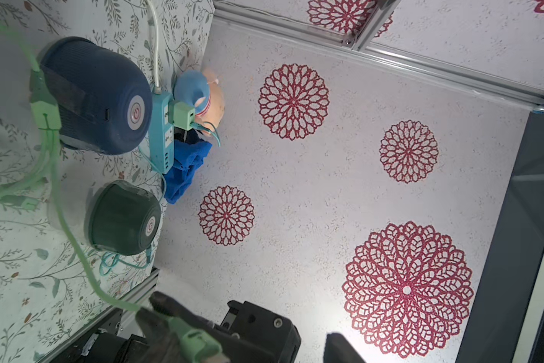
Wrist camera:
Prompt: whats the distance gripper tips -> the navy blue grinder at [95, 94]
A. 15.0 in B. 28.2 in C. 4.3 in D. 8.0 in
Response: D

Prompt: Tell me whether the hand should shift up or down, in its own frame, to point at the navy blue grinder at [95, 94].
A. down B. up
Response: B

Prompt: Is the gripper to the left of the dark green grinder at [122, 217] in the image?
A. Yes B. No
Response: B

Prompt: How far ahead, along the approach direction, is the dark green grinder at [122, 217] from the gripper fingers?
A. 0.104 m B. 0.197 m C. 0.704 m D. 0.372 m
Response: B

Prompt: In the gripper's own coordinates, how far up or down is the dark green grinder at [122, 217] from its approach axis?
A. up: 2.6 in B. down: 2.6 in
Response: B

